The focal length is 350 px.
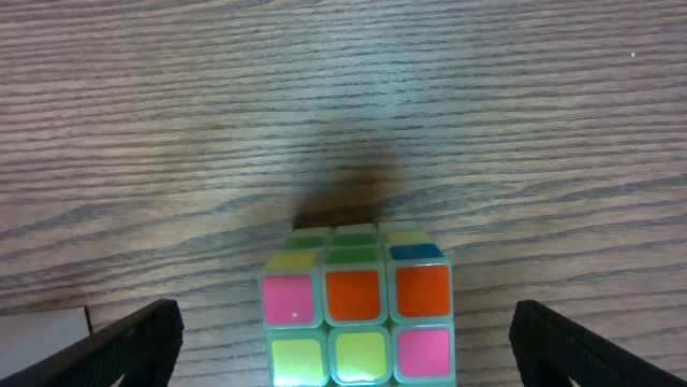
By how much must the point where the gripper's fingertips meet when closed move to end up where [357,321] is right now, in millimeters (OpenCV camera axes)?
(5, 3, 5)

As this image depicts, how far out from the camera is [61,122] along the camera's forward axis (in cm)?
15.6

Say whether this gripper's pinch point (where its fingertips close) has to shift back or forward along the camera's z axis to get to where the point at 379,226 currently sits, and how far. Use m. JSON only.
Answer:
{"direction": "forward", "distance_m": 0.052}

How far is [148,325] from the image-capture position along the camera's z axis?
8.1 centimetres

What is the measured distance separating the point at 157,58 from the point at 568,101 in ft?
0.58

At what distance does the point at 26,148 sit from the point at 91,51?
0.06 m

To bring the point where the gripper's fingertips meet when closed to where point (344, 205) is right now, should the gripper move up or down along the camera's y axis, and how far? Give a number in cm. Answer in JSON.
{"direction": "up", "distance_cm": 2.9}

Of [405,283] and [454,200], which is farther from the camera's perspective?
[454,200]

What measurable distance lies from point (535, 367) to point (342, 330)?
50 millimetres

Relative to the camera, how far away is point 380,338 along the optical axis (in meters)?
0.10

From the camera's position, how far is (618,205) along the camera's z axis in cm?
14.7

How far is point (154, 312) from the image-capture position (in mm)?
84

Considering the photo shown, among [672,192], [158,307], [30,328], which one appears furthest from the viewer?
[30,328]

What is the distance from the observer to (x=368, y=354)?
0.332 ft

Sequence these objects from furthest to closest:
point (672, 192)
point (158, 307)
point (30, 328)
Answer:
point (30, 328) > point (672, 192) > point (158, 307)

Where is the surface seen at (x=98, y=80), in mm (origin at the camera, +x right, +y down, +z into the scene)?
(-107, -50, 153)

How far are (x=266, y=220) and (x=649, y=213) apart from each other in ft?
0.54

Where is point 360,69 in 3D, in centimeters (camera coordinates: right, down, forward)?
(0.8, -5.2, 14.6)

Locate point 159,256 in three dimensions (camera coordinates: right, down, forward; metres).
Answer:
(-0.084, 0.030, 0.161)

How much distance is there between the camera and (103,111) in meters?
0.15

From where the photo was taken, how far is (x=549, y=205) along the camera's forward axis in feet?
0.49

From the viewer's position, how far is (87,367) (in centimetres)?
6.3

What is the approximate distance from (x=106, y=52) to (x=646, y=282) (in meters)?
0.26

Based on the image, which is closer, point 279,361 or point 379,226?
point 279,361

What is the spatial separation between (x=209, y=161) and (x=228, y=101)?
0.091 ft

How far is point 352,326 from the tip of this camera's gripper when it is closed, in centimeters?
0.8
